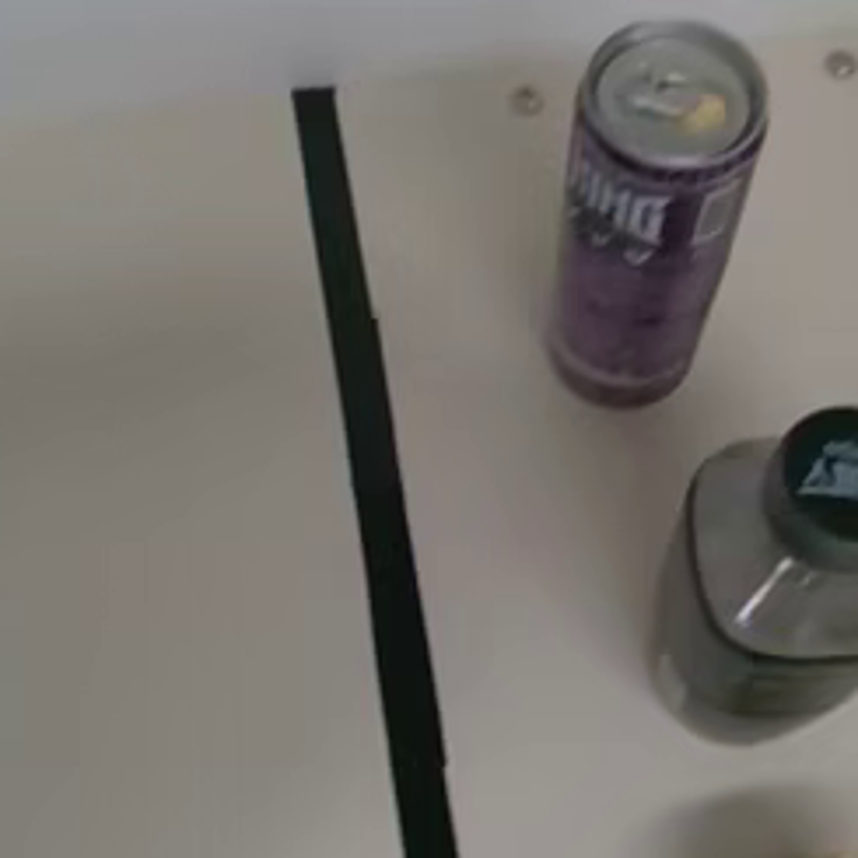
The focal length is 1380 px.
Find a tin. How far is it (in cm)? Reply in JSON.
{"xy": [674, 103], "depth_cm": 40.2}
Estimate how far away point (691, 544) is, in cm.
38.5
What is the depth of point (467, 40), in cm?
57.5
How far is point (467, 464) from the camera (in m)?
0.517
